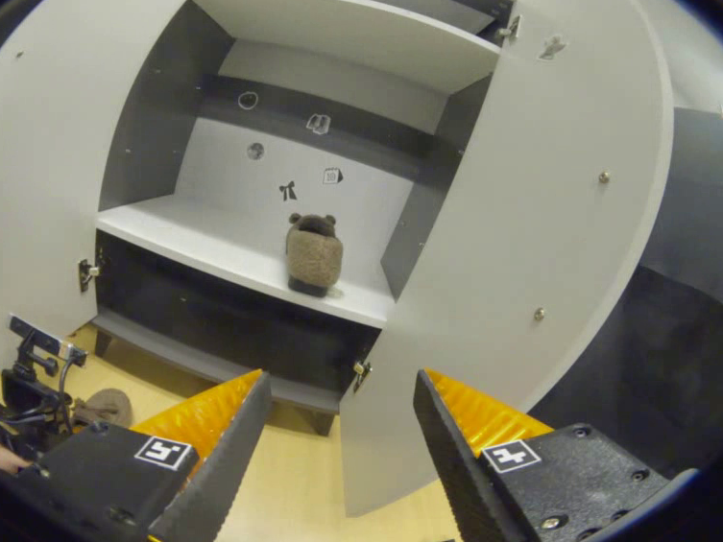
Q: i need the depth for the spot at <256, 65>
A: 0.494 m.
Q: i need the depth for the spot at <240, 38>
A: 0.456 m.
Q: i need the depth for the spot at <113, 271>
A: 0.417 m.
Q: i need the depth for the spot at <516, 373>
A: 0.166 m.
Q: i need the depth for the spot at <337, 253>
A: 0.388 m.
